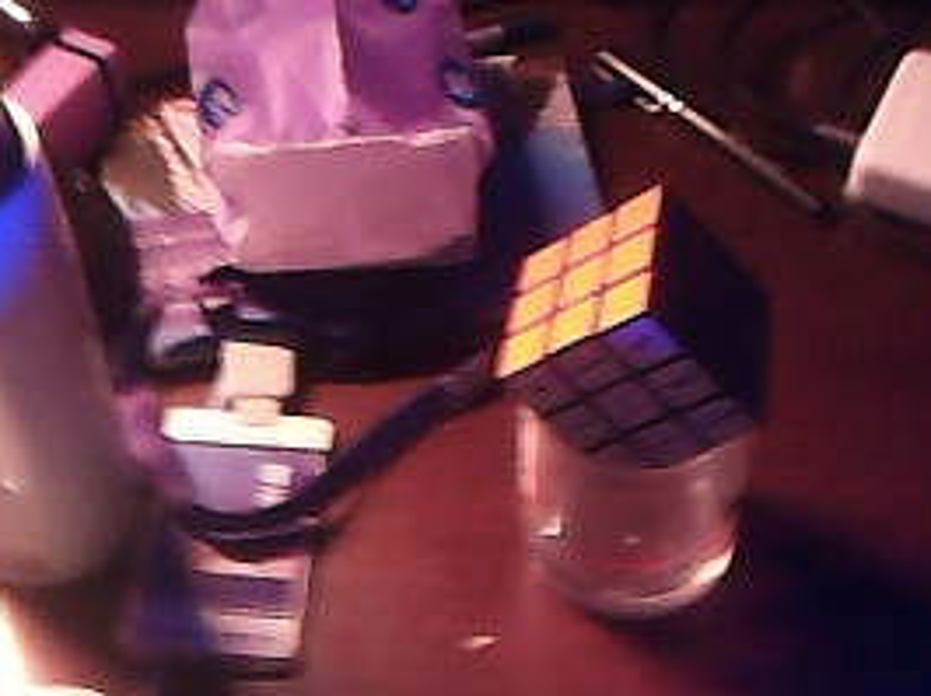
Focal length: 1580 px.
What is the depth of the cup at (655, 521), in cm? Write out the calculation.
Real size ≈ 7.1 cm
Endpoints: (523, 507), (735, 530)
Size in pixels = √((735 - 523)² + (530 - 507)²) = 213 px
Distance = focal length · real size / size in pixels = 1580 · 7.1 / 213 = 52.7 cm
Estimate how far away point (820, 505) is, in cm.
58.2
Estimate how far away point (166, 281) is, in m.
0.65
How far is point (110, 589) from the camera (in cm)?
56.1
